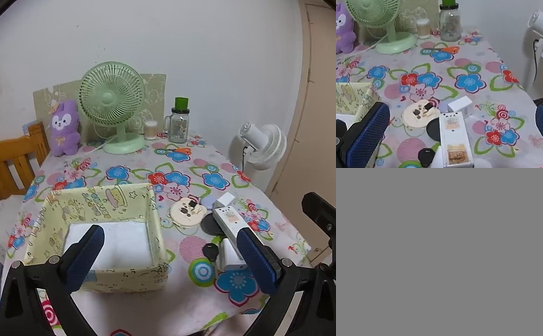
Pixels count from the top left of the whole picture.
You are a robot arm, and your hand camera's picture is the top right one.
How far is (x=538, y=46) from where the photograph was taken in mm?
702

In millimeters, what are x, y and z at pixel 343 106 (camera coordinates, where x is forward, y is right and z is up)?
(364, -220, -61)

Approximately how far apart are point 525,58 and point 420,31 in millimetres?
625

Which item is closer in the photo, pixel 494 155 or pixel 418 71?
pixel 494 155

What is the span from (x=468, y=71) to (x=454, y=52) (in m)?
0.119

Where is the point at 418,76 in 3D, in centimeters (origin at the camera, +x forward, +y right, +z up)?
(50.1, -6.0, 2.0)

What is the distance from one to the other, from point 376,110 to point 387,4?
48.4 cm

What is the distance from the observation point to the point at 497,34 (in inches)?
32.21

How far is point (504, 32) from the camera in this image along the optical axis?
81.6 cm

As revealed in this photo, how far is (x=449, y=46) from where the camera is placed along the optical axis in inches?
24.90

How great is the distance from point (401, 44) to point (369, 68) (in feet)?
0.531

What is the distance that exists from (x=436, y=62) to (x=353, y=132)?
1.583ft

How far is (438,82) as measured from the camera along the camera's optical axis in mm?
469

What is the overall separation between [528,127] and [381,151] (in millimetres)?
293

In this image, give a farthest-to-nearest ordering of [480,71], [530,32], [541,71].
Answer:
1. [541,71]
2. [530,32]
3. [480,71]

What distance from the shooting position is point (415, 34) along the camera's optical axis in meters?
0.752

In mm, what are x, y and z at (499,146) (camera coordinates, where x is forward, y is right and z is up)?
(295, 105, -118)

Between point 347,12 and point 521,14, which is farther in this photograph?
point 521,14

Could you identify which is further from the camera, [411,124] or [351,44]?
[351,44]

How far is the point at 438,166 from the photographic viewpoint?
258 mm

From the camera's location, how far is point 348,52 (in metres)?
0.678

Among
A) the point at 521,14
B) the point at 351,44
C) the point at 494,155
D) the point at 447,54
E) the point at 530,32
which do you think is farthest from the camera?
the point at 530,32

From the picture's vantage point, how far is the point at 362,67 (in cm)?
57.3
